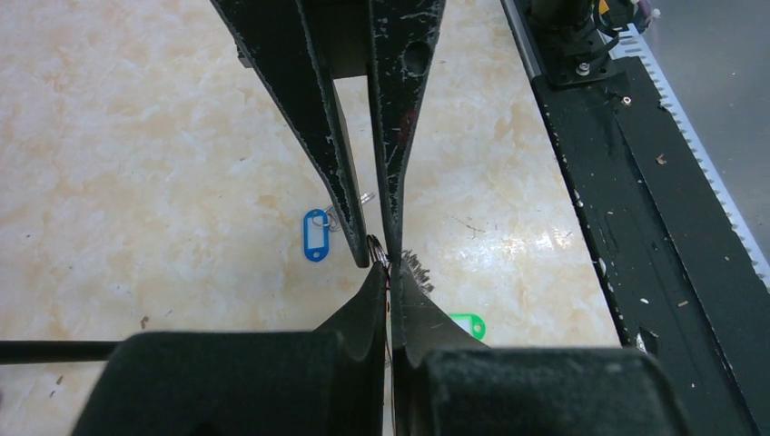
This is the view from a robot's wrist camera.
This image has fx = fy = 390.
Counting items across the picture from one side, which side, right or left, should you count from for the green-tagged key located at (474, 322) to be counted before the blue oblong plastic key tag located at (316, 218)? right
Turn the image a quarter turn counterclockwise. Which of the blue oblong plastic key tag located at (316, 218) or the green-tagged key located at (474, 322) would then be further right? the green-tagged key
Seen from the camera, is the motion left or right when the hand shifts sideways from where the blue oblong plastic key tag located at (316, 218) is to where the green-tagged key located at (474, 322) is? right
